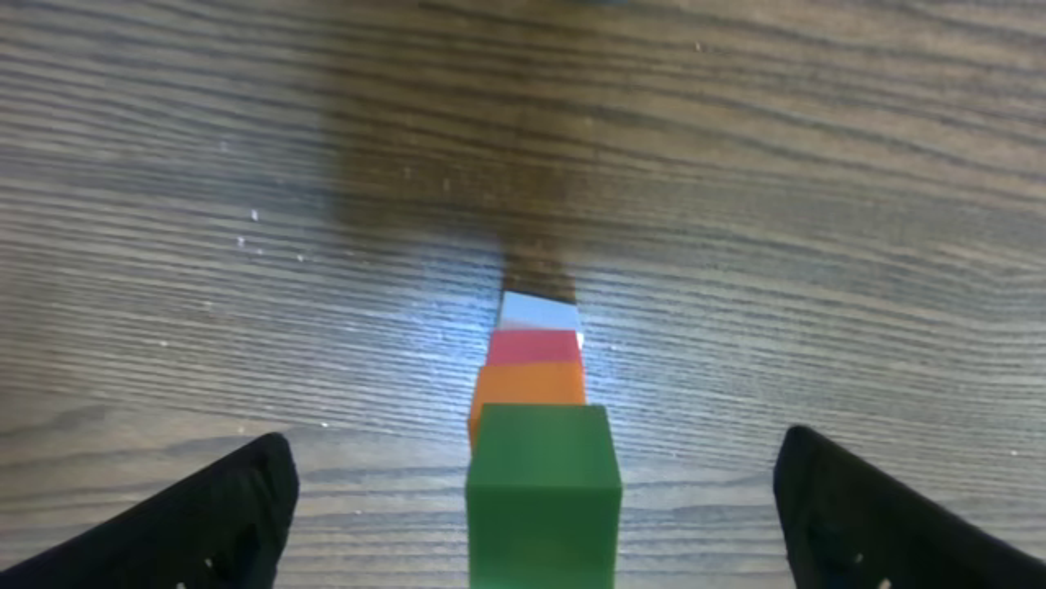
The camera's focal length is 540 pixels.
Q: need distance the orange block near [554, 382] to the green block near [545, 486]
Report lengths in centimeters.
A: 4.0 cm
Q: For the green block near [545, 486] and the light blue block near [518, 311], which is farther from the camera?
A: The light blue block
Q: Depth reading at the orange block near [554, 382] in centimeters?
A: 12.7 cm
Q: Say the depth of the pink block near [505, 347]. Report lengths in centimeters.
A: 14.7 cm
